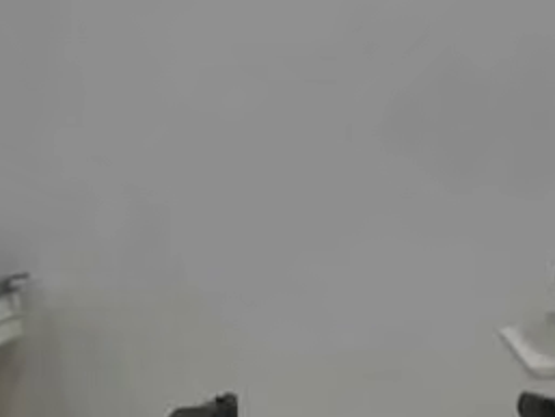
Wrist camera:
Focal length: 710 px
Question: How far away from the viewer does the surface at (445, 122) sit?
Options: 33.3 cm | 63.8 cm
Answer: 63.8 cm

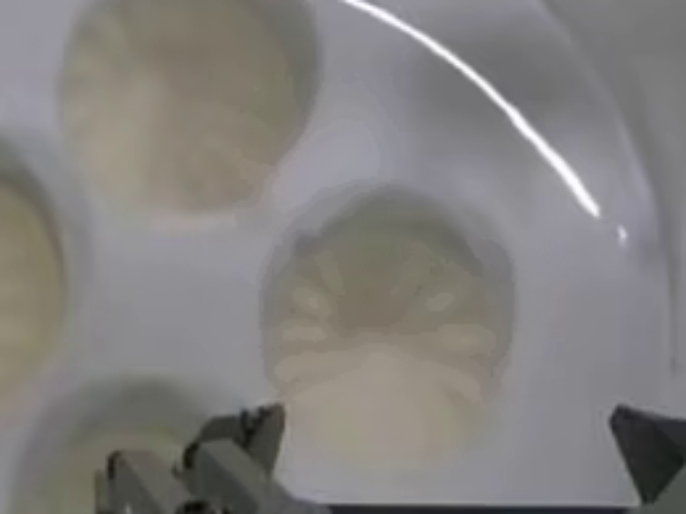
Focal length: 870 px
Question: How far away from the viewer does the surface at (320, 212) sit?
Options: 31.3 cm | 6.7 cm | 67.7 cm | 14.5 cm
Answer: 31.3 cm

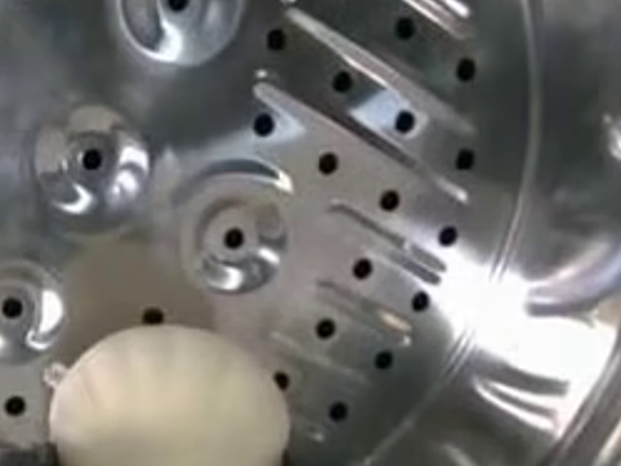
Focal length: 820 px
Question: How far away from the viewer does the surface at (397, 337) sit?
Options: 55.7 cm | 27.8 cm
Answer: 27.8 cm

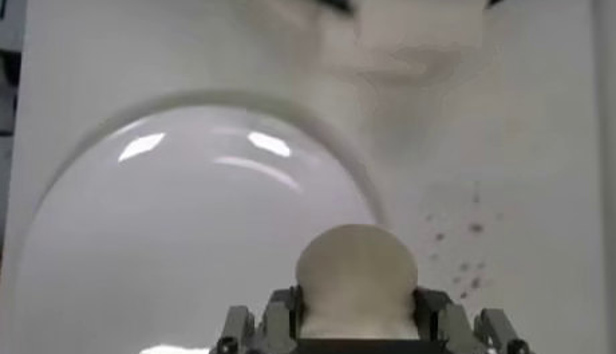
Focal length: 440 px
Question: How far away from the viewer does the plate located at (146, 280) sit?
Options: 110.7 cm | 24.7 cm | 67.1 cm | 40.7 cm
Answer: 40.7 cm

